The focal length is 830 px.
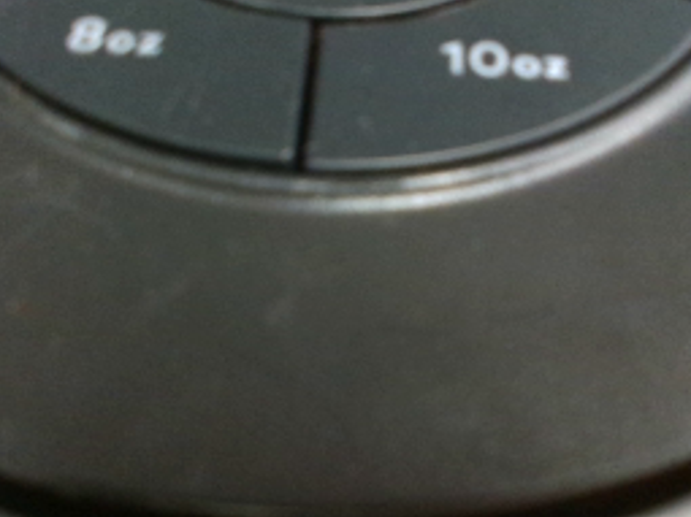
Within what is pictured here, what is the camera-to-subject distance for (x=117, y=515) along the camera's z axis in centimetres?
4.0

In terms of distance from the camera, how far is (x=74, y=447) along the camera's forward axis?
4.2cm

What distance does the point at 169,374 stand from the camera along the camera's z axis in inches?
1.74

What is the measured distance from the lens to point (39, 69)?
5.5 cm

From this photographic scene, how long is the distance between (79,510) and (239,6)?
1.39 inches

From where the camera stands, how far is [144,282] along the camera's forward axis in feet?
0.155

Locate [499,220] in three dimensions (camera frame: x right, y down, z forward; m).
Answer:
(0.009, -0.002, 0.050)

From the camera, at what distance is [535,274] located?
48mm

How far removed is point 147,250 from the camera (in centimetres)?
4.8

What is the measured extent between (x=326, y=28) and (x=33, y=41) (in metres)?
0.020

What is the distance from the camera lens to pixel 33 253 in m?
0.048

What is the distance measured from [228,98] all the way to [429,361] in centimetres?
2.2

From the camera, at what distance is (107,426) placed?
0.043 metres

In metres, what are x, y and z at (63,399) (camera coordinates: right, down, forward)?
(-0.015, 0.007, 0.043)

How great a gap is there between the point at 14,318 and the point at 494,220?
0.028 m

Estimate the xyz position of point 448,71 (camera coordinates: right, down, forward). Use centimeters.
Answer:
(0.7, -1.3, 5.5)
